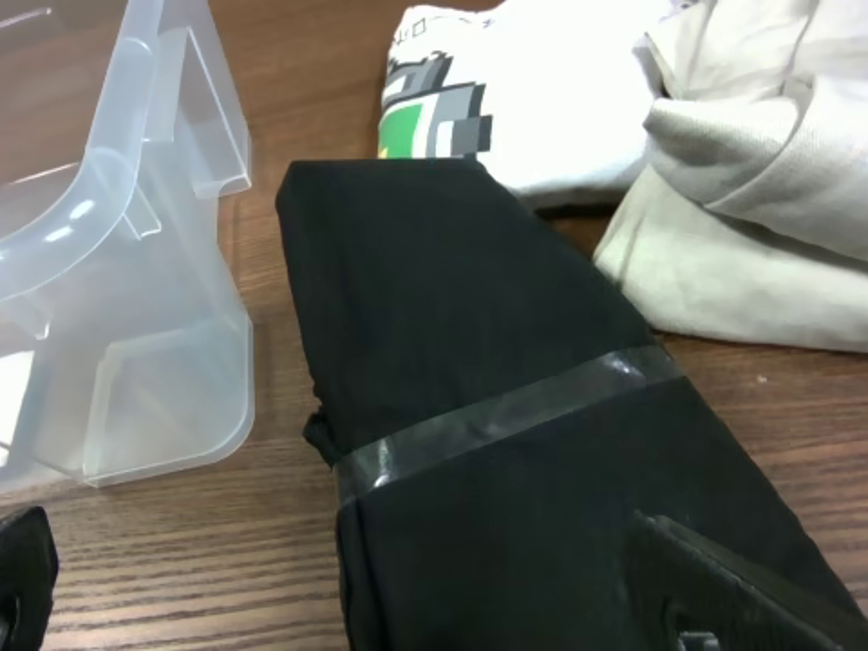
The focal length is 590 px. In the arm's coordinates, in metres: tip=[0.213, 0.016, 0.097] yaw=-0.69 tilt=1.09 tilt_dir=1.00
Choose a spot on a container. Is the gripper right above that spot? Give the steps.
Container: at (33, 250)
Spot straight below the gripper: (410, 617)
Offset right in the image ~ -0.076 m
Offset up in the image ~ 0.071 m
Image right, in the arm's axes = (cos(yaw), sin(yaw)) = (cos(-0.69), sin(-0.69)) = (0.771, -0.637)
Image up, in the arm's axes = (-sin(yaw), cos(yaw)) = (0.637, 0.771)
Move = offset right * image right + offset up * image up = -0.076 * (0.771, -0.637) + 0.071 * (0.637, 0.771) = (-0.013, 0.103) m
New position = tip + move = (0.213, 0.016) + (-0.013, 0.103) = (0.200, 0.119) m
Length of the move = sqrt((-0.013)**2 + 0.103**2) = 0.104 m
Lined up (within 0.02 m)? 0.104 >= 0.02, so no
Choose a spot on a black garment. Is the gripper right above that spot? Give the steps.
Black garment: at (454, 306)
Spot straight below the gripper: (410, 617)
Offset right in the image ~ 0.021 m
Offset up in the image ~ 0.085 m
Image right, in the arm's axes = (cos(yaw), sin(yaw)) = (cos(-0.69), sin(-0.69)) = (0.771, -0.637)
Image up, in the arm's axes = (-sin(yaw), cos(yaw)) = (0.637, 0.771)
Move = offset right * image right + offset up * image up = 0.021 * (0.771, -0.637) + 0.085 * (0.637, 0.771) = (0.070, 0.052) m
New position = tip + move = (0.213, 0.016) + (0.070, 0.052) = (0.283, 0.068) m
Length of the move = sqrt(0.070**2 + 0.052**2) = 0.087 m
Lined up (within 0.02 m)? 0.087 >= 0.02, so no
